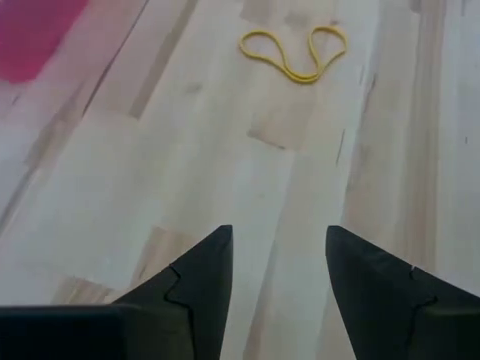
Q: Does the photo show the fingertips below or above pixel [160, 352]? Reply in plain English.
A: The fingertips appear above pixel [160, 352] in the photo.
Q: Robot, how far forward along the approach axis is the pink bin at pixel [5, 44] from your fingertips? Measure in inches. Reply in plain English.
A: The pink bin lies ahead of the gripper tips, along the gripper axis, by 6.2 in.
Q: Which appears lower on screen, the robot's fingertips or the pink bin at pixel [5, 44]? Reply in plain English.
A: The robot's fingertips are lower in the image.
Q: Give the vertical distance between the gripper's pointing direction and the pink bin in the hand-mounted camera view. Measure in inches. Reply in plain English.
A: In tool coordinates, the vertical delta from the gripper's pointing axis to the pink bin is 2.8 in up.
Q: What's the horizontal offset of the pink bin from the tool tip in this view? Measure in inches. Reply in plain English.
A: The lateral move that lines the hand up with the pink bin is 7.5 in to the left.
